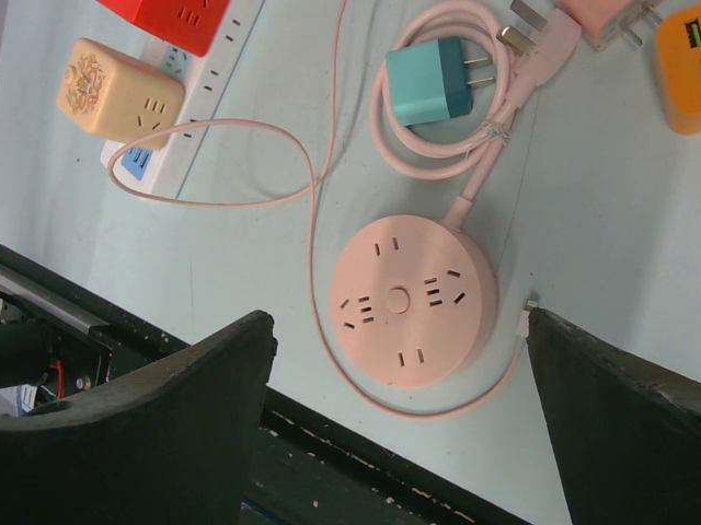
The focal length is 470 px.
Q1. Compared with panning left, does panning the camera right carry more or less chance of the white power strip seen at (x=153, y=175) blocking the middle of the view?
A1. less

Q2. Using only one horizontal arrow key, which one, right or left, walks a crosshair from the white power strip seen at (x=153, y=175) onto the teal plug cube seen at (x=427, y=79)?
A2. right

